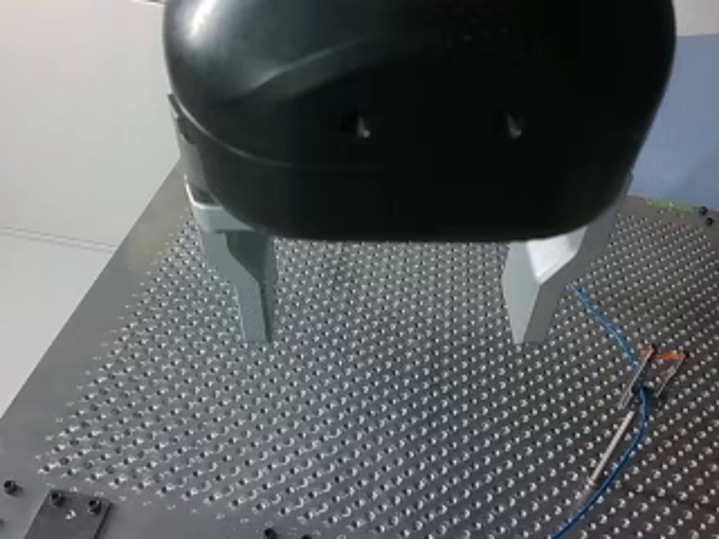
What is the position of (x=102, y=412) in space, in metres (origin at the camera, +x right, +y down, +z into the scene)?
(-0.234, 0.130, 0.614)

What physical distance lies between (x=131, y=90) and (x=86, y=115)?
14.4cm

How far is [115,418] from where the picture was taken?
2.000ft

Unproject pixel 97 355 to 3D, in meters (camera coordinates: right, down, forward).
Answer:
(-0.258, 0.085, 0.667)

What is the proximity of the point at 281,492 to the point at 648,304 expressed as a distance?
528 mm

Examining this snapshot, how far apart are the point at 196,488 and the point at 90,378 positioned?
164 mm

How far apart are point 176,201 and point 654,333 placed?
0.618 metres

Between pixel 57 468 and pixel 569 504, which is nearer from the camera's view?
pixel 57 468

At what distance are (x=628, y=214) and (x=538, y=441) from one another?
50.1 cm

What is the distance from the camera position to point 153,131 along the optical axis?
1.587 m

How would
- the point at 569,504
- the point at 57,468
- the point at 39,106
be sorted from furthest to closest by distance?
the point at 39,106, the point at 569,504, the point at 57,468

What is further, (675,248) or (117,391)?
(675,248)

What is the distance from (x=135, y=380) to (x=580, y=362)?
468mm

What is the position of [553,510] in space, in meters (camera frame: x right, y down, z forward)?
(0.169, 0.210, 0.594)

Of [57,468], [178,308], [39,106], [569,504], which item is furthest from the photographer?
[39,106]

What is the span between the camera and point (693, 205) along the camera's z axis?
1076 mm

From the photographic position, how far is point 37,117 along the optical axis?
1617 millimetres

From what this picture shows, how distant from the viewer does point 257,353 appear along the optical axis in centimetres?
69.8

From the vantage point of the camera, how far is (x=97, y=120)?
159.3cm

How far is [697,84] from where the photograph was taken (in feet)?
3.224

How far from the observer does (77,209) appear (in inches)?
69.95

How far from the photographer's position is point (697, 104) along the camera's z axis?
3.279 ft

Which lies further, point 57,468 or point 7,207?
point 7,207
